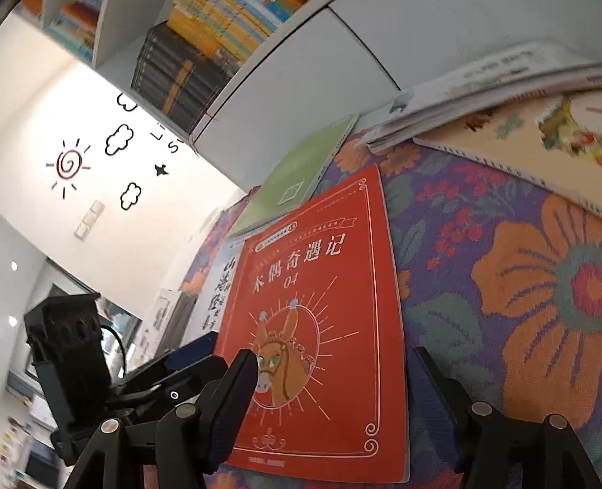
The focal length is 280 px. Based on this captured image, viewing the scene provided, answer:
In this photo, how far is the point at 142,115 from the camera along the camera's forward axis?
1.506m

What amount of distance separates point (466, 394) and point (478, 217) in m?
0.106

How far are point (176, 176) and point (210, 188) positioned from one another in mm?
248

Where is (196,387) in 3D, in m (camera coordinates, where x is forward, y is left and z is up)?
(0.190, 0.087, -0.110)

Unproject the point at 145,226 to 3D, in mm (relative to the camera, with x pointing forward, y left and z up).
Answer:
(1507, 947, 138)

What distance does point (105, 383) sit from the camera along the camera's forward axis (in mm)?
171

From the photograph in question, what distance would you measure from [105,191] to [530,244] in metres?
1.842

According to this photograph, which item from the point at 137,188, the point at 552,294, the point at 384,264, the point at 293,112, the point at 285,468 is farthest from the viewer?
the point at 137,188

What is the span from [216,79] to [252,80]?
0.109 m

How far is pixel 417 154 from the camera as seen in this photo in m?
0.214

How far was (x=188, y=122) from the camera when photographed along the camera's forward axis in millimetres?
555

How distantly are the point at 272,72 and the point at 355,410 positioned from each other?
42.7 cm

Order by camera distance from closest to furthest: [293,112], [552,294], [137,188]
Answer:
1. [552,294]
2. [293,112]
3. [137,188]

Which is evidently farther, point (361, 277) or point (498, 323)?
point (361, 277)

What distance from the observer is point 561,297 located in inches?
3.13

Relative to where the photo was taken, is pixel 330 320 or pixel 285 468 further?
pixel 330 320

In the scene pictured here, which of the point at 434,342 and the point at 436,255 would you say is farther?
the point at 436,255

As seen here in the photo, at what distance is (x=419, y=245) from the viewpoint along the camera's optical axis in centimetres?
15.9

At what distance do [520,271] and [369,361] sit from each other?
3.55 inches

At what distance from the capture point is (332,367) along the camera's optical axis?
0.143m

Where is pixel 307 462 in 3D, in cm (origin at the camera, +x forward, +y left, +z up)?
(11.3, 0.0, -11.3)

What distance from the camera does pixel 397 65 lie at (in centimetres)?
27.7

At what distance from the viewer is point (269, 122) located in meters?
0.455
